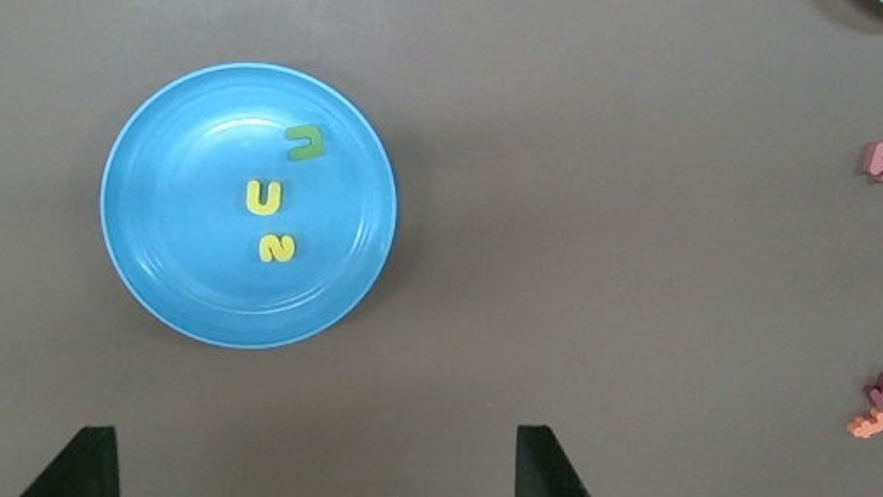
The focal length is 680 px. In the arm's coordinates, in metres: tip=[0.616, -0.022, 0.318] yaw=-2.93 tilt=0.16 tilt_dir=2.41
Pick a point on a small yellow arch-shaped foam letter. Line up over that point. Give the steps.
Small yellow arch-shaped foam letter: at (270, 206)
Going straight down, the gripper lands at: (305, 177)
Offset right in the picture: about -0.025 m
Offset up in the picture: about -0.019 m
Picture right, in the arm's axes = (cos(yaw), sin(yaw)) = (cos(-2.93), sin(-2.93)) = (-0.978, -0.210)
Picture up, in the arm's axes = (-sin(yaw), cos(yaw)) = (0.210, -0.978)
Move = offset right * picture right + offset up * picture up = -0.025 * (-0.978, -0.210) + (-0.019) * (0.210, -0.978) = (0.020, 0.024) m
Target = tip + move = (0.616, -0.022) + (0.020, 0.024) = (0.636, 0.002) m
Length of the move = sqrt(0.020^2 + 0.024^2) = 0.031 m
Lined up already (within 0.02 m)? 0.031 >= 0.02, so no
